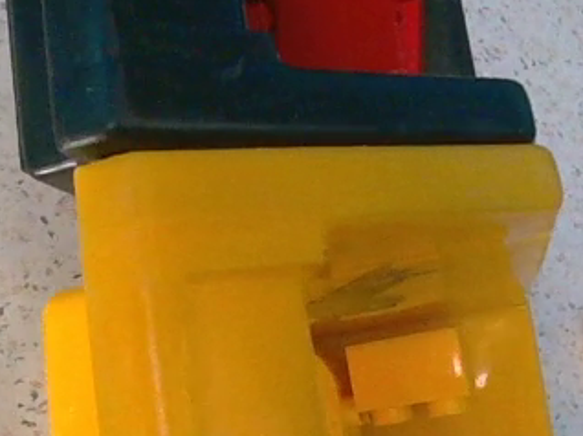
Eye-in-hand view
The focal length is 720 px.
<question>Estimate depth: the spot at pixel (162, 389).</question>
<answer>Somewhere near 2.5 inches.</answer>
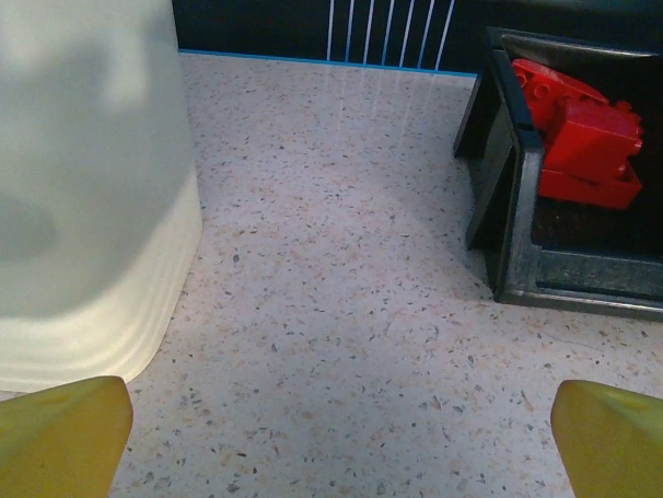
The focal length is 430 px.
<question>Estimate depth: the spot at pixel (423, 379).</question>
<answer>Somewhere near 7.3 inches.</answer>
